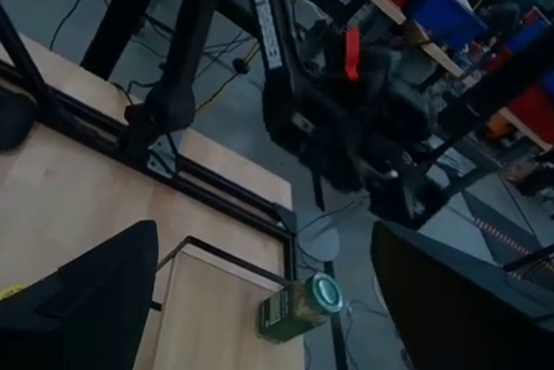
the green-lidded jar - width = 5.1 cm.
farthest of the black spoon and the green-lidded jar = The black spoon.
